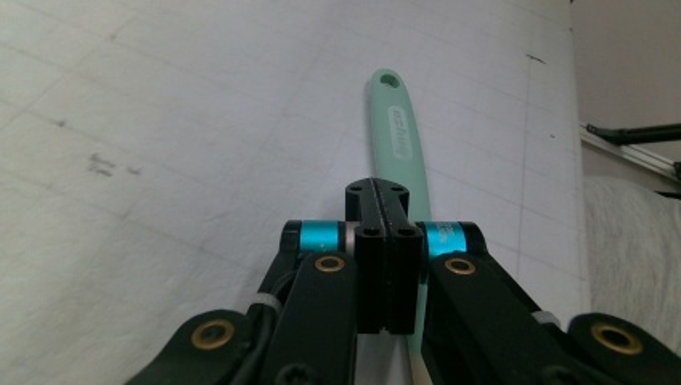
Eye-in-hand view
(1) Quick one: how much further out is the spot at 580,267 than the spot at 485,287? Measure in m. Number only.
Solution: 0.06
(2) Quick one: how much further out is the spot at 662,235 than the spot at 299,68? Measure in m. Number only.
Solution: 0.09
(3) Quick one: how much further out is the spot at 503,29 than the spot at 437,180? Measure in m. Number only.
Solution: 0.06
(4) Camera-to-spot at 68,145 range? Measure in m. Number only.
Solution: 0.11
(5) What distance is there between the spot at 68,145 and the spot at 437,180? Measure in m. Number only.
Solution: 0.12
(6) Taking depth into account, what's the distance between the spot at 662,235 and the spot at 299,68? Measure in m. Number only.
Solution: 0.27
